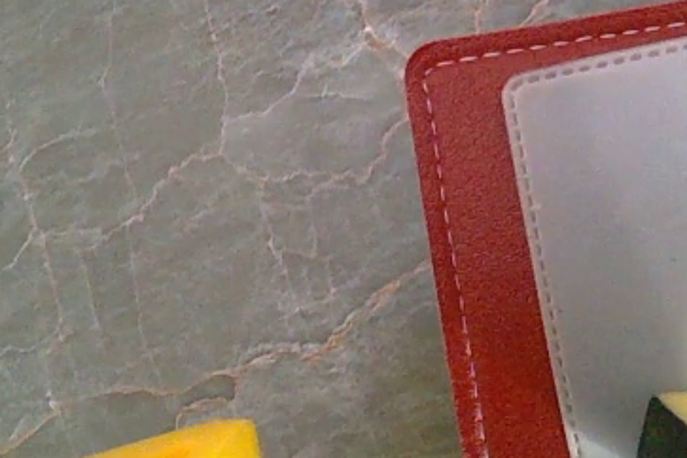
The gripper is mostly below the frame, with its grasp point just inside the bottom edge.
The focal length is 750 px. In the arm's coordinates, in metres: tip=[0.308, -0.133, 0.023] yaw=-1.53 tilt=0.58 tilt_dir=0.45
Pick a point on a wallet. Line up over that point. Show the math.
Wallet: pixel (472, 273)
Where the gripper would land: (465, 422)
Error right in the image ≈ 0.002 m
Error up in the image ≈ 0.020 m
Image right, in the arm's axes = (cos(yaw), sin(yaw)) = (cos(-1.53), sin(-1.53)) = (0.041, -0.999)
Image up, in the arm's axes = (-sin(yaw), cos(yaw)) = (0.999, 0.041)
Move = error right · image right + error up · image up = 0.002 · (0.041, -0.999) + 0.020 · (0.999, 0.041) = (0.020, -0.001) m
New position = tip + move = (0.308, -0.133) + (0.020, -0.001) = (0.328, -0.134) m
Distance to move = √(0.020² + (-0.001)²) = 0.02002 m
Lined up before the move (within 0.02 m)? 0.02002 ≥ 0.02, so no
